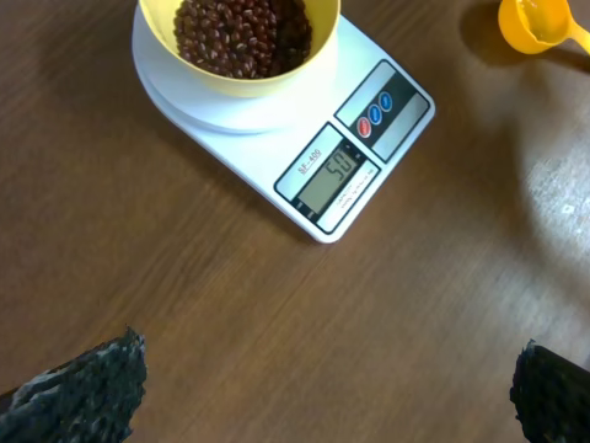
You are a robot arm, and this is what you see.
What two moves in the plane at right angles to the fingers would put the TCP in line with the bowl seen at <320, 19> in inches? 0.4 inches left / 3.0 inches up
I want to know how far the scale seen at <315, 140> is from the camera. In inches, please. approximately 11.7 inches
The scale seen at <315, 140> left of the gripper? yes
